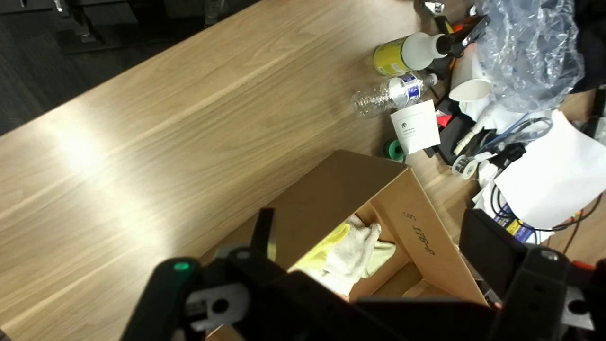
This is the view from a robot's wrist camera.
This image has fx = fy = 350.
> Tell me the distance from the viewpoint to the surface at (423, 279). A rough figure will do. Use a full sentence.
Along the camera's viewing axis, the surface at (423, 279) is 80 centimeters out.
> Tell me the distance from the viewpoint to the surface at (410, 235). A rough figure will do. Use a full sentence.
Along the camera's viewing axis, the surface at (410, 235) is 71 centimeters out.
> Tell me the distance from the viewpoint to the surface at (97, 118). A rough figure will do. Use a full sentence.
Along the camera's viewing axis, the surface at (97, 118) is 62 centimeters out.
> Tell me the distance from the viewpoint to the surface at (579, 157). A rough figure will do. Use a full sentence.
Along the camera's viewing axis, the surface at (579, 157) is 91 centimeters out.
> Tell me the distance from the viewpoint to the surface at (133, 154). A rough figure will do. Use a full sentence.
Along the camera's viewing axis, the surface at (133, 154) is 64 centimeters out.
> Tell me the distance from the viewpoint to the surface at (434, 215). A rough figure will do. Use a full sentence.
Along the camera's viewing axis, the surface at (434, 215) is 56 centimeters out.
